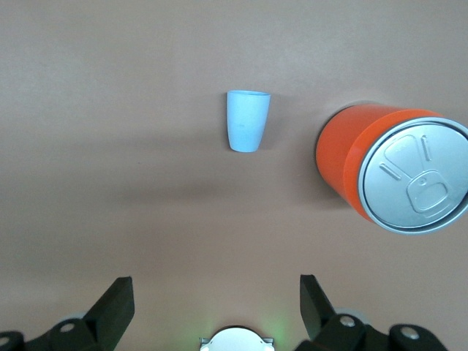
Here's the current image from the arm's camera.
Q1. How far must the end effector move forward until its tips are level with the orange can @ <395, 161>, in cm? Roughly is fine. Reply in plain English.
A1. Counting only the direction the gripper points, the orange can @ <395, 161> is ahead of the jaw tips by 21 cm.

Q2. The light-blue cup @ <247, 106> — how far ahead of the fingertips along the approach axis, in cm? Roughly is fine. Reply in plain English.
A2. Along the gripper's pointing direction, the light-blue cup @ <247, 106> lies ahead of the fingertips by 34 cm.

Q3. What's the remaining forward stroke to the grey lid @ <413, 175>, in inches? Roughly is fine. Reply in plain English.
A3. To be level with the grey lid @ <413, 175>, the gripper must still advance 8 in.

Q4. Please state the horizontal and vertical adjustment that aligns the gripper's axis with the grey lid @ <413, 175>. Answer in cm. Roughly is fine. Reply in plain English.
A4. In the gripper's frame, pointing the fingers straight at the grey lid @ <413, 175> calls for a shift of 25 cm right and 4 cm up.

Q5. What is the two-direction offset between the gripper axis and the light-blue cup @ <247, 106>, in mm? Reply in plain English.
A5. Aligning the claw with the light-blue cup @ <247, 106> in the end effector's frame takes 34 mm right and 142 mm up.

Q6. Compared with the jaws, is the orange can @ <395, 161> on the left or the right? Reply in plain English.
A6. In the photo, the orange can @ <395, 161> is found to the right of the gripper.

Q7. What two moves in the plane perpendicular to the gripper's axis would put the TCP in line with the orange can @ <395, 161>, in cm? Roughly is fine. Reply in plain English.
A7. In the gripper's own frame, pointing the fingers straight at the orange can @ <395, 161> calls for a shift of 22 cm right and 6 cm up.

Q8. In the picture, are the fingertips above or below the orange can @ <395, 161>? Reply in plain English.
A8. The fingertips appear below the orange can @ <395, 161> in the picture.

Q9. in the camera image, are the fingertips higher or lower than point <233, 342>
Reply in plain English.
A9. The fingertips are higher in the camera image.

